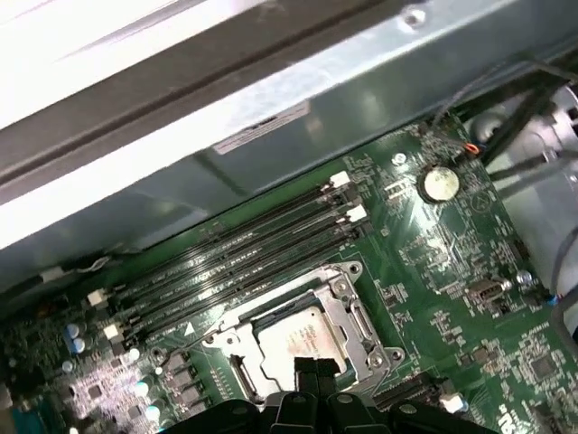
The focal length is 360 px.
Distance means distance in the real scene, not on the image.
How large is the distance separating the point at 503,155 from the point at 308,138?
6.10 inches

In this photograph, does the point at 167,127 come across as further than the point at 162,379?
No

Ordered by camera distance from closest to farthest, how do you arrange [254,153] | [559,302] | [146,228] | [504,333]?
1. [254,153]
2. [146,228]
3. [559,302]
4. [504,333]

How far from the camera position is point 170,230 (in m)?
0.19

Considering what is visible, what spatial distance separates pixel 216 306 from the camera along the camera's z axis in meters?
0.21

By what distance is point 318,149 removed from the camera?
173mm

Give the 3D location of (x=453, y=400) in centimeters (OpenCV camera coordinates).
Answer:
(8.8, 9.4, 18.8)

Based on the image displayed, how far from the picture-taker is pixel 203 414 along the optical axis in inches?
3.73

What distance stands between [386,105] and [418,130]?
6.9 centimetres

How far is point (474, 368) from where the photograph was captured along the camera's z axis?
0.678ft

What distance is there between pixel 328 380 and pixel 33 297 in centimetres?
16.6

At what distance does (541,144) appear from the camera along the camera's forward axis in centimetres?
22.7

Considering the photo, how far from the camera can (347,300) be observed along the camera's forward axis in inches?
8.01

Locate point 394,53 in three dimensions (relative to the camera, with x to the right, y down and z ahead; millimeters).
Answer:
(19, -30, 64)

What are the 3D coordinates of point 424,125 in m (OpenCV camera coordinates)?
(0.081, -0.057, 0.210)

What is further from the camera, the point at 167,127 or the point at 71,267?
the point at 71,267

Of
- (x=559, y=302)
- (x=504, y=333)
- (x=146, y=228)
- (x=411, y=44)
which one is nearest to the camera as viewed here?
(x=411, y=44)

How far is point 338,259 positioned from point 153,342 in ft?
0.39

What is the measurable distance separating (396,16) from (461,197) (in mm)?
170

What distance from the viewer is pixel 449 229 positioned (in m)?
0.21

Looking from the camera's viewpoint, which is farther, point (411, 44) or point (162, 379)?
point (162, 379)

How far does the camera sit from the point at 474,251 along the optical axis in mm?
209

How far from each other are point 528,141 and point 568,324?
0.383ft
